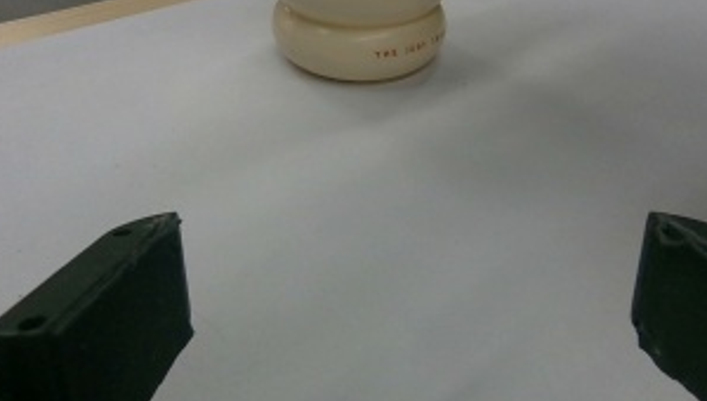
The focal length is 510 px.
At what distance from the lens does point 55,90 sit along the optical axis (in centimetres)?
28.6

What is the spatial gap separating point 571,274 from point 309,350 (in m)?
0.103

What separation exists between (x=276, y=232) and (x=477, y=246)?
0.265 ft

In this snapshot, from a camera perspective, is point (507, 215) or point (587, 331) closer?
point (587, 331)

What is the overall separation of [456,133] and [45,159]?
0.647 feet

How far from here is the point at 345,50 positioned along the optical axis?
0.272 meters

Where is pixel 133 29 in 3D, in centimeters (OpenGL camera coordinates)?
(-14.7, 11.4, -34.4)

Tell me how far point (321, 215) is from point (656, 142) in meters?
0.178

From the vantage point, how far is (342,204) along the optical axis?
0.221 metres

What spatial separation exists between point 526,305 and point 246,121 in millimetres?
164

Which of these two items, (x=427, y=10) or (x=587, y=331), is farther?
(x=427, y=10)

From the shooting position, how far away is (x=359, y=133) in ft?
0.852

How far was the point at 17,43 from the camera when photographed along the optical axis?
12.90 inches

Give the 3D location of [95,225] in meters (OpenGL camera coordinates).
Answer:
(-0.104, -0.010, -0.210)

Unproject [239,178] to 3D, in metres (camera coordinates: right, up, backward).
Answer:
(-0.051, 0.010, -0.233)

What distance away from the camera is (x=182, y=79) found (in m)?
0.296

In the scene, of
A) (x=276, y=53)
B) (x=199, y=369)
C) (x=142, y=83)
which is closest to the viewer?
(x=199, y=369)

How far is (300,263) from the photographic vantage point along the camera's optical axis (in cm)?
19.6

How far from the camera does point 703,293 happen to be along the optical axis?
0.078 metres

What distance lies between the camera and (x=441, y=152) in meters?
0.248

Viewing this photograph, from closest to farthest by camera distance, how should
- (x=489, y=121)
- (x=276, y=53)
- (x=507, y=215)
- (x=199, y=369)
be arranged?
(x=199, y=369)
(x=507, y=215)
(x=489, y=121)
(x=276, y=53)

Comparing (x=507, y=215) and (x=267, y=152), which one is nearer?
(x=507, y=215)

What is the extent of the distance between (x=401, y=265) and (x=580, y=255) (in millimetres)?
72
